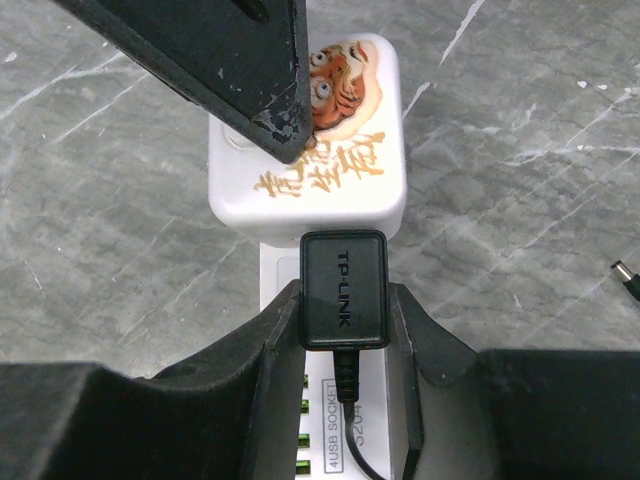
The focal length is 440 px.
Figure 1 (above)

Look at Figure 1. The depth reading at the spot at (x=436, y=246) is 203mm.
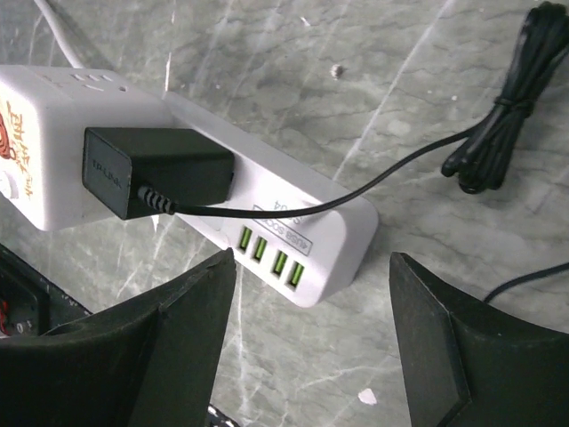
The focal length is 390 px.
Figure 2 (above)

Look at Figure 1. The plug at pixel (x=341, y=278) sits 126mm from the camera.
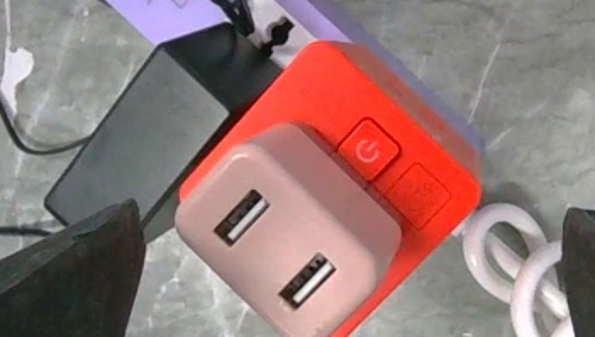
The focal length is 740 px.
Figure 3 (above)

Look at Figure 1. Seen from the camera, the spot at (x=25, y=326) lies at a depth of 217mm.
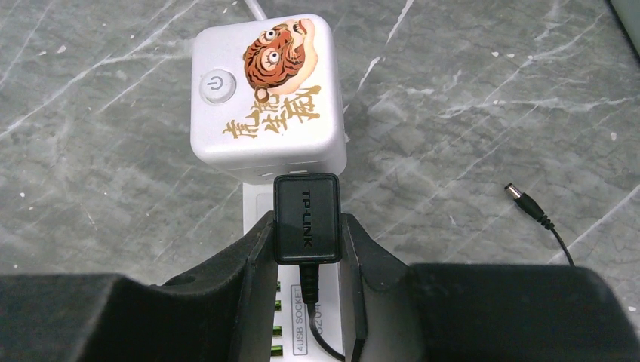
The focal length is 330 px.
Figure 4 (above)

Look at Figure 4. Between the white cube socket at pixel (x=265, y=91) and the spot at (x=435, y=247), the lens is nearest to the white cube socket at pixel (x=265, y=91).
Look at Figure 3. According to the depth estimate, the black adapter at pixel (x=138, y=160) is 219mm from the camera.
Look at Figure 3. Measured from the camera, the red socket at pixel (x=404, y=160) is 174mm away.
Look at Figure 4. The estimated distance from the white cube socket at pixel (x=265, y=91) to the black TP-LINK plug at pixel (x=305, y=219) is 50mm.
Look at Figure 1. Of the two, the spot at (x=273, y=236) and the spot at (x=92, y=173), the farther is the spot at (x=92, y=173).
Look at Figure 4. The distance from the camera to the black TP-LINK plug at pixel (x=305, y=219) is 126mm.
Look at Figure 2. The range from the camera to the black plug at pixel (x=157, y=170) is 145mm.
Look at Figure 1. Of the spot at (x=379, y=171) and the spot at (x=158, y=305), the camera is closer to the spot at (x=379, y=171).
